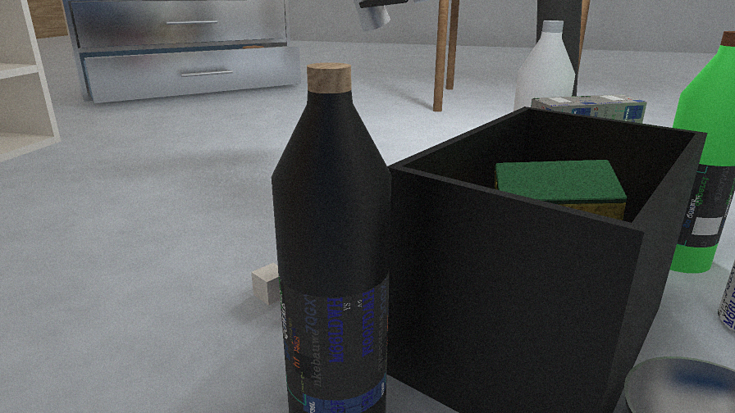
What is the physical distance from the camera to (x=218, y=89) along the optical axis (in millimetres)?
1785

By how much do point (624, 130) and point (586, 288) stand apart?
29.8 centimetres

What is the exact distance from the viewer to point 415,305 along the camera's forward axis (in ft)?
1.51

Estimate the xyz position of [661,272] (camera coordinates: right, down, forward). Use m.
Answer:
(0.296, 0.066, 0.514)

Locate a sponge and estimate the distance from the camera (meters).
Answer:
(566, 184), 0.497 meters

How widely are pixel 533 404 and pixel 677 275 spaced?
406mm

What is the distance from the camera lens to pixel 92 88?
5.202 feet

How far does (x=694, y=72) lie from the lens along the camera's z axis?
233.6cm

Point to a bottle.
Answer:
(333, 252)

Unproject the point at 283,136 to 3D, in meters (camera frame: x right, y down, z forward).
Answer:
(-0.218, -0.182, 1.322)

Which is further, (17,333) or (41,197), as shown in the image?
(41,197)

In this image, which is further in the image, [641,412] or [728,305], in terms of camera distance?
[728,305]

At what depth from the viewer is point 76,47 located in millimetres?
1640

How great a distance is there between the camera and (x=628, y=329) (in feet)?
1.30

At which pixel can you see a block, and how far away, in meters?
(267, 283), 0.614 meters

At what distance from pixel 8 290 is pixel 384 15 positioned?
82.5cm

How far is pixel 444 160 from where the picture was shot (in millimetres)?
492

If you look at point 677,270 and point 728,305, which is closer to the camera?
point 728,305

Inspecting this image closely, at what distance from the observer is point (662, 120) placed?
1503 millimetres

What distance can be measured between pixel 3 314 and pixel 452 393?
1.740 feet
